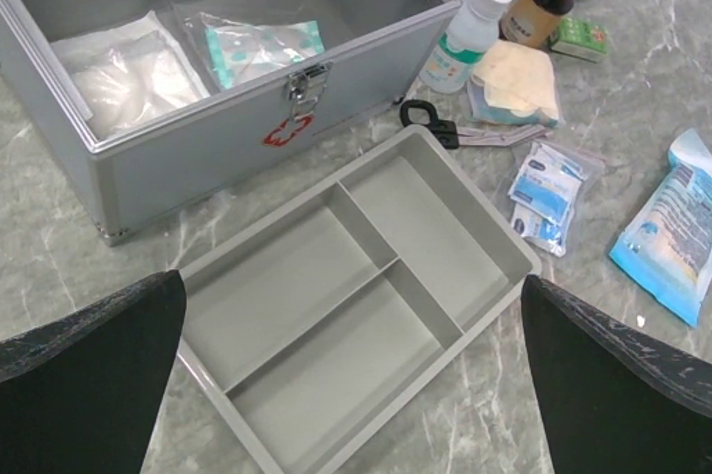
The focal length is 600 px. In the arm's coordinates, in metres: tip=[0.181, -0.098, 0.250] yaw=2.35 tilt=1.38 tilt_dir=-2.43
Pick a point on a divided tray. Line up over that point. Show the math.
Divided tray: at (344, 296)
Spot straight below the gripper: (240, 417)
Offset right in the picture ≈ 0.065 m
Offset up in the picture ≈ 0.089 m
Picture right, in the arm's axes = (cos(yaw), sin(yaw)) = (cos(2.35), sin(2.35)) = (-0.703, 0.711)
Picture up, in the arm's axes = (-sin(yaw), cos(yaw)) = (-0.711, -0.703)
Move = offset right × picture right + offset up × picture up = 0.065 × (-0.703, 0.711) + 0.089 × (-0.711, -0.703) = (-0.109, -0.016) m
Goal = tip + move = (0.181, -0.098) + (-0.109, -0.016) = (0.072, -0.114) m
Distance to move = √((-0.109)² + (-0.016)²) = 0.110 m
Lined up before the move (within 0.02 m)? 0.110 ≥ 0.02, so no
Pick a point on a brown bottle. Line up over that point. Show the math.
Brown bottle: at (528, 24)
Spot straight below the gripper: (240, 417)
Offset right in the picture ≈ 0.212 m
Offset up in the picture ≈ 0.347 m
Picture right, in the arm's axes = (cos(yaw), sin(yaw)) = (cos(2.35), sin(2.35)) = (-0.703, 0.711)
Picture up, in the arm's axes = (-sin(yaw), cos(yaw)) = (-0.711, -0.703)
Move = offset right × picture right + offset up × picture up = 0.212 × (-0.703, 0.711) + 0.347 × (-0.711, -0.703) = (-0.396, -0.093) m
Goal = tip + move = (0.181, -0.098) + (-0.396, -0.093) = (-0.215, -0.191) m
Distance to move = √((-0.396)² + (-0.093)²) = 0.407 m
Lined up before the move (within 0.02 m)? 0.407 ≥ 0.02, so no
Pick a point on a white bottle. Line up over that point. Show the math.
White bottle: at (472, 33)
Spot straight below the gripper: (240, 417)
Offset right in the picture ≈ 0.138 m
Offset up in the picture ≈ 0.285 m
Picture right, in the arm's axes = (cos(yaw), sin(yaw)) = (cos(2.35), sin(2.35)) = (-0.703, 0.711)
Picture up, in the arm's axes = (-sin(yaw), cos(yaw)) = (-0.711, -0.703)
Move = offset right × picture right + offset up × picture up = 0.138 × (-0.703, 0.711) + 0.285 × (-0.711, -0.703) = (-0.300, -0.102) m
Goal = tip + move = (0.181, -0.098) + (-0.300, -0.102) = (-0.119, -0.200) m
Distance to move = √((-0.300)² + (-0.102)²) = 0.317 m
Lined up before the move (within 0.02 m)? 0.317 ≥ 0.02, so no
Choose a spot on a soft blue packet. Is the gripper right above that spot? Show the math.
Soft blue packet: at (667, 249)
Spot straight below the gripper: (240, 417)
Offset right in the picture ≈ 0.344 m
Offset up in the picture ≈ 0.162 m
Picture right, in the arm's axes = (cos(yaw), sin(yaw)) = (cos(2.35), sin(2.35)) = (-0.703, 0.711)
Picture up, in the arm's axes = (-sin(yaw), cos(yaw)) = (-0.711, -0.703)
Move = offset right × picture right + offset up × picture up = 0.344 × (-0.703, 0.711) + 0.162 × (-0.711, -0.703) = (-0.357, 0.131) m
Goal = tip + move = (0.181, -0.098) + (-0.357, 0.131) = (-0.176, 0.033) m
Distance to move = √((-0.357)² + 0.131²) = 0.380 m
Lined up (within 0.02 m)? 0.380 ≥ 0.02, so no
